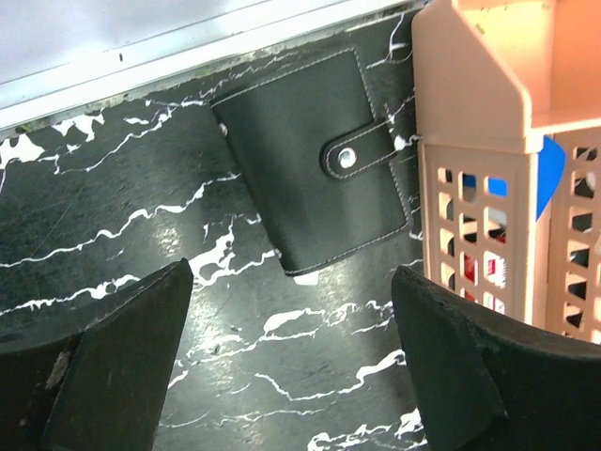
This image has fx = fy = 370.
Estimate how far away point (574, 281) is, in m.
0.220
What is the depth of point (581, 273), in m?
0.211
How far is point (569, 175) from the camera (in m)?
0.205
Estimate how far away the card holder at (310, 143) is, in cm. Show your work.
True span ≈ 10.0 cm
Opposite edges: (281, 73), (358, 249)
Apparent span = √((358 − 281)² + (249 − 73)²) = 192 px
Distance from the camera = focal length × true span ÷ apparent span = 370 × 10.0 ÷ 192 = 19.3 cm
